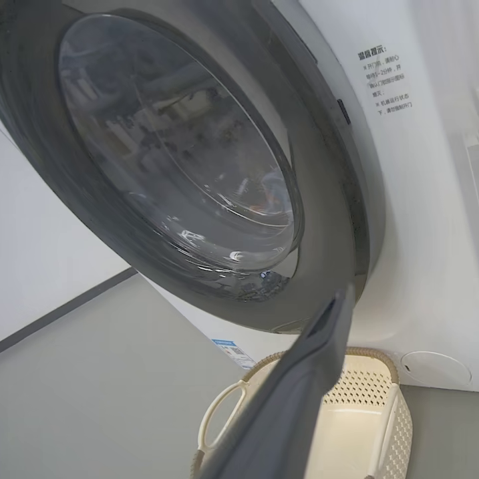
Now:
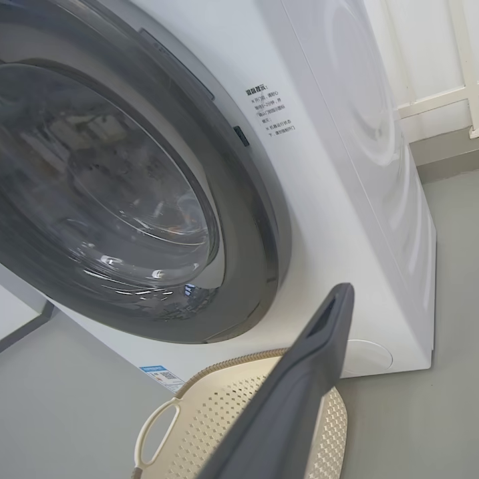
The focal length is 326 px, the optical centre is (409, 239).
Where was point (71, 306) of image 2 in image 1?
[155, 279]
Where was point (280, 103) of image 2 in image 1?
[399, 71]
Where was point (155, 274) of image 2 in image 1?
[233, 255]
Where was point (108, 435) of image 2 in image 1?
[179, 394]
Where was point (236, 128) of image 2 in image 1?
[339, 101]
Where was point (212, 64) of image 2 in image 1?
[320, 18]
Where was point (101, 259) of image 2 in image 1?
[183, 234]
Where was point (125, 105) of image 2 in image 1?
[217, 68]
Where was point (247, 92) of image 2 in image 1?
[359, 56]
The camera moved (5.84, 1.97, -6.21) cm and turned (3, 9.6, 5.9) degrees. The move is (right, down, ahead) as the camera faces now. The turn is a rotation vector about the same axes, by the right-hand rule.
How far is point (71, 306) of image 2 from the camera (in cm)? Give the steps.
Match in image 1: (155, 279)
Lens distortion: too large to triangulate
Depth ≈ 44.5 cm
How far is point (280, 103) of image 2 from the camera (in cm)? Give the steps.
Match in image 1: (399, 71)
Lens distortion: small
With the camera's turn undone = (399, 71) rotated by (-3, -9.6, -5.9) degrees = (328, 93)
Shift in x = 328 - 280 = 48 px
Pixels from centre = 328 - 409 = -81 px
Depth = (focal length × move right - pixels from centre × move ahead) / shift = (326 × 5.84 - (-81) × (-6.21)) / 48 = (1903.84 - 503.01) / 48 = 1400.83 / 48 = 29.2 cm
